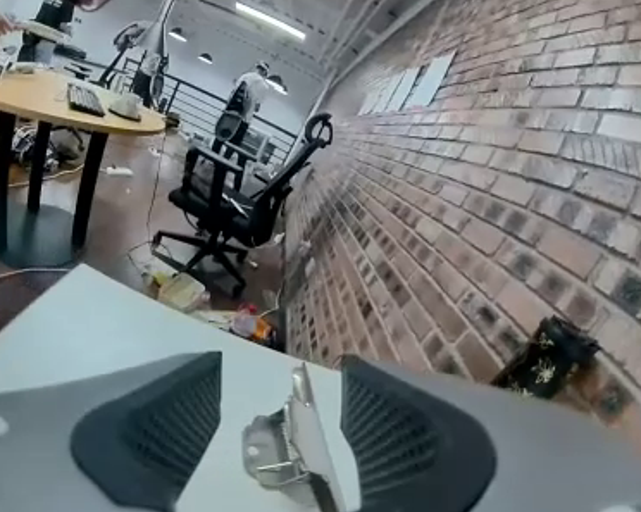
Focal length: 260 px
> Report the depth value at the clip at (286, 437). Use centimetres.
Around 17.5 cm
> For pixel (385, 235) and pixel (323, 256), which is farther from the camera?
Pixel (323, 256)
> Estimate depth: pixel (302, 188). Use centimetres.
Around 274.8 cm
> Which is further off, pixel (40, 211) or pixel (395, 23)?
Pixel (395, 23)
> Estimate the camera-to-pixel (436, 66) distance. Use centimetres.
Around 98.6 cm
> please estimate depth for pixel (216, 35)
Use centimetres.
Around 345.1 cm
